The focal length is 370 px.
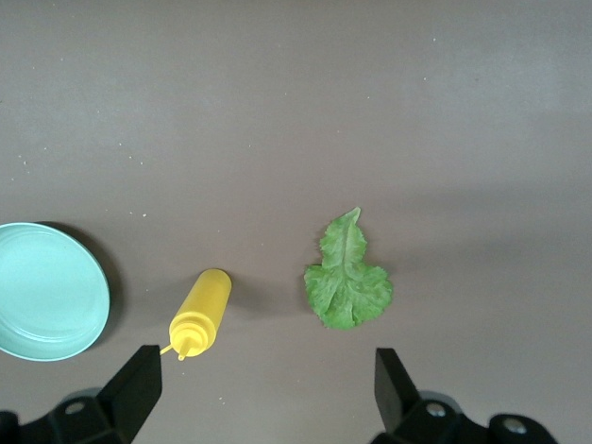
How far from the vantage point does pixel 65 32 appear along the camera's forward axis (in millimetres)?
436

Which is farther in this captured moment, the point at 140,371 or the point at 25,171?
the point at 25,171

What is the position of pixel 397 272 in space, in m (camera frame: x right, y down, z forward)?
(0.140, 0.070, 0.503)

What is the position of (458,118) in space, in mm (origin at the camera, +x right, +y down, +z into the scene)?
(204, -130, 457)

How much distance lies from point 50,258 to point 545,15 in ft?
2.289

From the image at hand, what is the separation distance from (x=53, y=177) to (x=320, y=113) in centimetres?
35.7

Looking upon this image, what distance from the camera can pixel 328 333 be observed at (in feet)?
1.718

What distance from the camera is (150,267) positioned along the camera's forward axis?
50.1cm

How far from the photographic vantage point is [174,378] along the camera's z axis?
1.768ft

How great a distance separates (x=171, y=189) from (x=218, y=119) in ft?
0.360

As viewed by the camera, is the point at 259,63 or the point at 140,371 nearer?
the point at 140,371

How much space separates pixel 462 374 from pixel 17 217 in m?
0.664

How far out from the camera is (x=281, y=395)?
1.791 ft

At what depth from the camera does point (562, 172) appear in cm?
47.1

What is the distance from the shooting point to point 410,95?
45.1 cm

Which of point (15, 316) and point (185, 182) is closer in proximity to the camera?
point (185, 182)

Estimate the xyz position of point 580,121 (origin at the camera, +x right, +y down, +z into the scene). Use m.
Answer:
(0.359, -0.127, 0.458)

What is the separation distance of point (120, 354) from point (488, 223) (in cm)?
55.1

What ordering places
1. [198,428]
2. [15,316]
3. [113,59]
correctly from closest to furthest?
[113,59], [15,316], [198,428]

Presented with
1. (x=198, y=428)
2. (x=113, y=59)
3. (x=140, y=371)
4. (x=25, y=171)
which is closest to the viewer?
(x=140, y=371)

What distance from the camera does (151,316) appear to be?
517 millimetres

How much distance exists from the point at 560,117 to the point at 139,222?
0.560 meters

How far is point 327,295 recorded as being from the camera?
491 mm
